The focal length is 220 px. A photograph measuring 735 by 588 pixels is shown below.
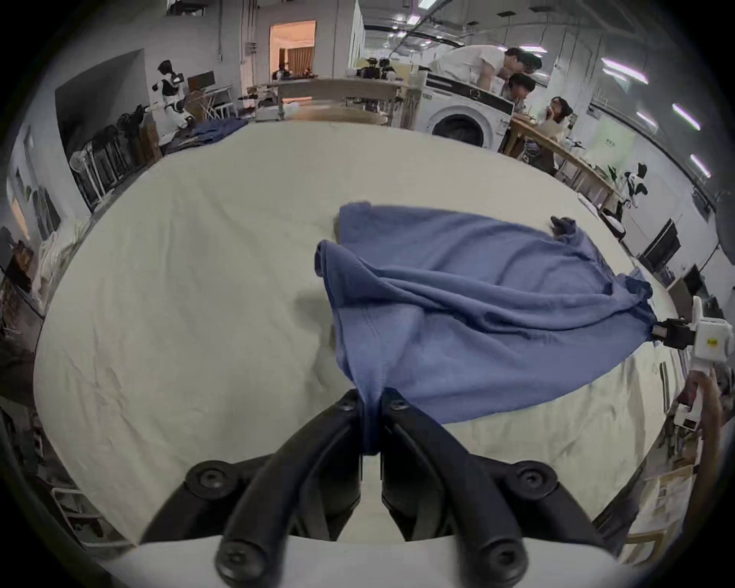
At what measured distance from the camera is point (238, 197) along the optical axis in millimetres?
295

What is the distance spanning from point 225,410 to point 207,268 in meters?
0.165

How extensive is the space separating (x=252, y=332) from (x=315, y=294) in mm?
72

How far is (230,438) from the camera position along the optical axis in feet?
0.430

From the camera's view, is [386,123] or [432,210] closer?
[432,210]

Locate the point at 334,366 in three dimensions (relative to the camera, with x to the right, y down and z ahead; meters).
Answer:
(-0.029, 0.061, 0.179)

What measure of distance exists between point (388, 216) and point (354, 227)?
4.9cm

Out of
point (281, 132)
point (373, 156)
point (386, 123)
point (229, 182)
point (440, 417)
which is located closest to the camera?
point (440, 417)

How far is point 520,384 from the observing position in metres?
0.163

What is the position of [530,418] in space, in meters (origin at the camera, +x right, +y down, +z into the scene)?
(0.159, 0.121, 0.151)

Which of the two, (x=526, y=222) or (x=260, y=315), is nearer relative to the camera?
(x=260, y=315)

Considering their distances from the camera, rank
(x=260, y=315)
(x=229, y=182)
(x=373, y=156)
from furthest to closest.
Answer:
(x=373, y=156)
(x=229, y=182)
(x=260, y=315)

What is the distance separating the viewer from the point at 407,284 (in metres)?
0.208

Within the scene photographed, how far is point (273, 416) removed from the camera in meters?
0.149

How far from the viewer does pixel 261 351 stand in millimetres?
176

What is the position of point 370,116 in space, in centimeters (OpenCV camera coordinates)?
(1.9, -130.9, 125.4)

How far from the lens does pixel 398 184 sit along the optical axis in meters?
0.357

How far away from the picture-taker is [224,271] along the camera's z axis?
215 millimetres

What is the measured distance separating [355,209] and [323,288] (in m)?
0.116

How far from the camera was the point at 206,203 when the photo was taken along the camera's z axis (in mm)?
283

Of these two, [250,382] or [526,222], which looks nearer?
[250,382]

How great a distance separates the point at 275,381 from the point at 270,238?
0.172 meters

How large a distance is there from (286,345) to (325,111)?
6.081ft
